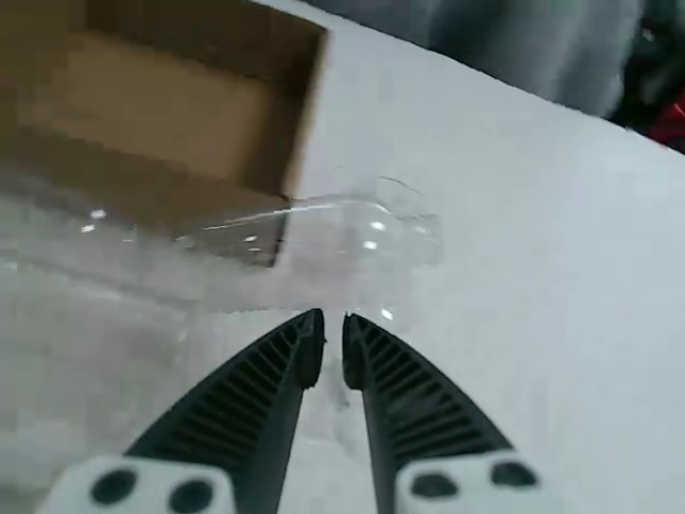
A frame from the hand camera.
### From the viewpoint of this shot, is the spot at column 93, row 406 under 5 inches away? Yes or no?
No

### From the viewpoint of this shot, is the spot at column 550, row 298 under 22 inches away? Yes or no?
Yes

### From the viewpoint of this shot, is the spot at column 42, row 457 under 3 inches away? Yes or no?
No

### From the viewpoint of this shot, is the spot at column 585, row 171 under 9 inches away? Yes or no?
No

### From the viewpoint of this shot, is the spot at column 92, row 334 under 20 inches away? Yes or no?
Yes

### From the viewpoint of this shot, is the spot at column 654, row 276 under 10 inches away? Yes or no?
No

